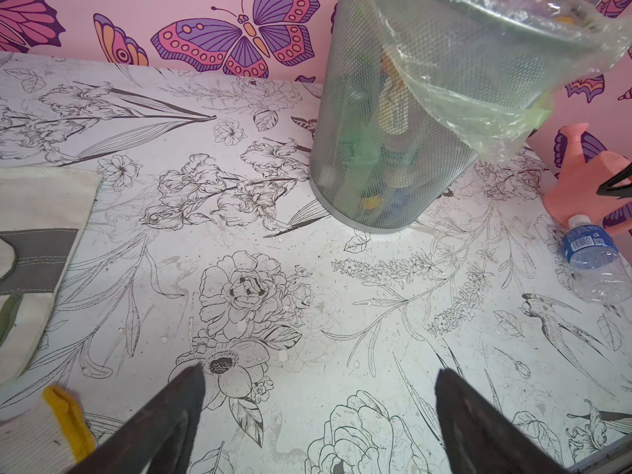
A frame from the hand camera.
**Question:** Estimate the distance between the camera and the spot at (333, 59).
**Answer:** ~0.293 meters.

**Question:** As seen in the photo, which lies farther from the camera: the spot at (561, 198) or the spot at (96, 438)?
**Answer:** The spot at (561, 198).

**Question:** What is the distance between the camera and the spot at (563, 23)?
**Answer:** ~0.177 meters.

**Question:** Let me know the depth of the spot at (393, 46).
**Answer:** ~0.214 meters.

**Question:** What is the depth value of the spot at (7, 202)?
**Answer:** ~0.318 meters.

